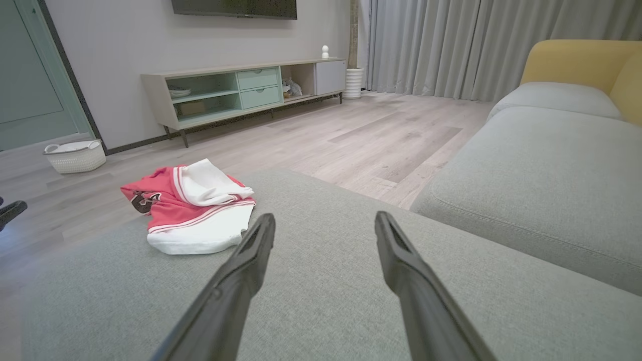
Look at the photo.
<question>Camera distance of the low TV cabinet (metres)? Reply in plain English.</question>
<answer>It's roughly 2.06 m from the lens.</answer>
<question>depth check: the garment beyond point x=456, y=56? Answer yes or no.</question>
<answer>no</answer>
<question>Range to the white basket (metres)? Reply in plain English.</question>
<answer>1.51 m, roughly.</answer>
<question>Need depth of point x=486, y=100 from the camera. Report lengths in metres. Reply in plain English.</question>
<answer>Looks like 2.99 m.</answer>
<question>Looking at this photo, what's the depth of point x=75, y=104 (metres)? Reply in plain English.</question>
<answer>Roughly 1.61 m from the viewpoint.</answer>
